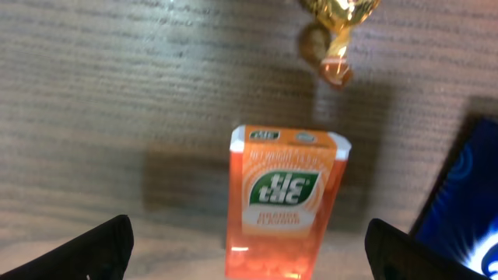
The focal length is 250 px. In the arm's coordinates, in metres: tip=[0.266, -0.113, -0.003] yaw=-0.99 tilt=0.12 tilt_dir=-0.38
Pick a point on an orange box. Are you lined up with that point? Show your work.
Orange box: pixel (288, 162)
Where the gripper would land: (244, 234)
Offset right in the image: about 0.013 m
Offset up in the image: about 0.033 m
Image right, in the arm's axes = (cos(yaw), sin(yaw)) = (cos(-0.99), sin(-0.99)) = (0.549, -0.836)
Image up, in the arm's axes = (-sin(yaw), cos(yaw)) = (0.836, 0.549)
Move = offset right * image right + offset up * image up = 0.013 * (0.549, -0.836) + 0.033 * (0.836, 0.549) = (0.035, 0.007) m
Goal = tip + move = (0.266, -0.113) + (0.035, 0.007) = (0.301, -0.106) m
Distance to move = sqrt(0.035^2 + 0.007^2) = 0.036 m
Lined up (within 0.02 m)? 0.036 >= 0.02, so no
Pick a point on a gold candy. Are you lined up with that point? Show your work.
Gold candy: pixel (341, 14)
Where the gripper would land: (244, 234)
Offset right in the image: about 0.026 m
Offset up in the image: about 0.075 m
Image right, in the arm's axes = (cos(yaw), sin(yaw)) = (cos(-0.99), sin(-0.99)) = (0.549, -0.836)
Image up, in the arm's axes = (-sin(yaw), cos(yaw)) = (0.836, 0.549)
Move = offset right * image right + offset up * image up = 0.026 * (0.549, -0.836) + 0.075 * (0.836, 0.549) = (0.077, 0.019) m
Goal = tip + move = (0.266, -0.113) + (0.077, 0.019) = (0.343, -0.094) m
Distance to move = sqrt(0.077^2 + 0.019^2) = 0.079 m
Lined up (within 0.02 m)? 0.079 >= 0.02, so no
